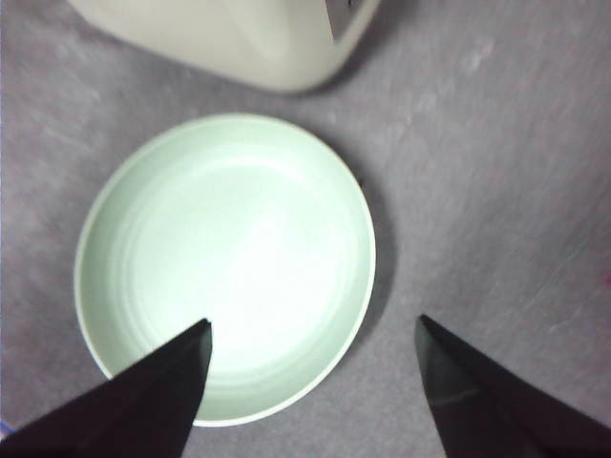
Find the distance between the spot at x=19, y=382 and the camera.
Answer:
30.4 centimeters
How far is the spot at x=94, y=189 from where the picture was taken?
Answer:
33.3 centimeters
Which is closer to where the photo was taken from, the spot at x=255, y=98 or the spot at x=197, y=21?
Answer:
the spot at x=197, y=21
By what amount is the spot at x=138, y=59 deeper than the spot at x=373, y=388?
Answer:
9.8 centimeters
From the camera's point of view, is the spot at x=575, y=272 more than 10 centimeters away? (yes/no)
Answer:
yes
Tell me how far it is between the spot at x=94, y=189 and the spot at x=138, y=59.
Answer:
11.6 centimeters
How far from the spot at x=373, y=388 is the spot at x=575, y=272?
Answer:
13.8 centimeters
